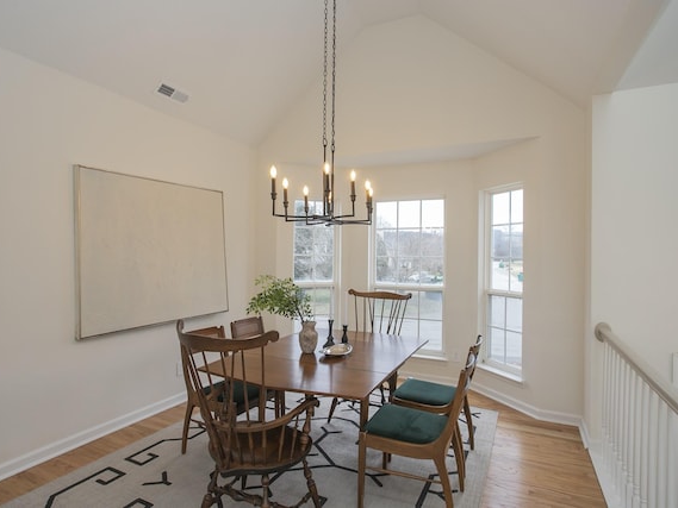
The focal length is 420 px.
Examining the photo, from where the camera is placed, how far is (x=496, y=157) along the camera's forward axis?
4.06 m

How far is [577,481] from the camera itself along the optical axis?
2.63 m

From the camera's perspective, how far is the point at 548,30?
2.89 meters

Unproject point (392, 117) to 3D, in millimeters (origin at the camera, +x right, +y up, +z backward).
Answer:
(521, 1341, -4121)

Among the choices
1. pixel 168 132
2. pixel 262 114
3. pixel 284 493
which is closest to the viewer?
pixel 284 493

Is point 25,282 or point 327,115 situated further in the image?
point 327,115

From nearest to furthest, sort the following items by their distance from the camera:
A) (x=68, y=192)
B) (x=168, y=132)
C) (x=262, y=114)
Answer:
1. (x=68, y=192)
2. (x=168, y=132)
3. (x=262, y=114)

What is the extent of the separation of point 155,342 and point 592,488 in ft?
10.9

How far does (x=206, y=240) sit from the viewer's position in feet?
13.1

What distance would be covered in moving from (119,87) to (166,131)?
1.77 ft

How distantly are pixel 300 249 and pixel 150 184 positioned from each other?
1866mm

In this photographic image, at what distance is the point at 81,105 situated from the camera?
293 centimetres

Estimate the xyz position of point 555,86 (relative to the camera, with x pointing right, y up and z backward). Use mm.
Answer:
(1735, 1347, -3421)

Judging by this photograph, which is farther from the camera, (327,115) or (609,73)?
(327,115)

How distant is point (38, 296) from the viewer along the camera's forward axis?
2.68m

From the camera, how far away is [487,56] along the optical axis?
3745 millimetres

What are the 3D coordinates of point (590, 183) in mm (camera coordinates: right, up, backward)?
(1826, 512, -3114)

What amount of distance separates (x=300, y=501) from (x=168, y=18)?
3.21 metres

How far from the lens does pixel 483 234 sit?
431cm

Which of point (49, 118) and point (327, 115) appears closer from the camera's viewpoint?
point (49, 118)

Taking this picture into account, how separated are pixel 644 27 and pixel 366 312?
137 inches

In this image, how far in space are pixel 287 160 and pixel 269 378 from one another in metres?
2.92

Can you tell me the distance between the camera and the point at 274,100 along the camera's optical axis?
4289 millimetres
